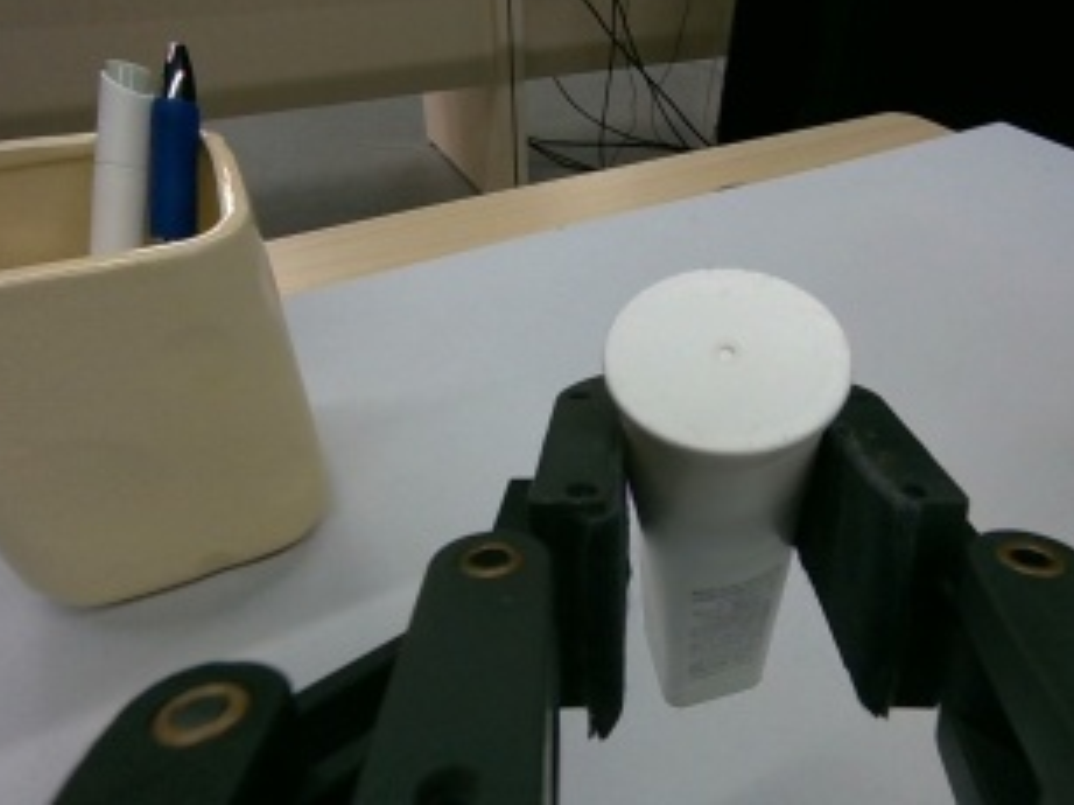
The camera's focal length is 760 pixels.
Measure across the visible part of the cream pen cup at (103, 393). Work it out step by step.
Physical size ≈ 13.2 cm
Opposite edges: (46, 136), (148, 594)
Size in the image = √((148 − 46)² + (594 − 136)²) = 469 px
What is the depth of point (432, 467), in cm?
27.8
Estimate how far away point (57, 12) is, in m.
1.23
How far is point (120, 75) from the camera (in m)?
0.20
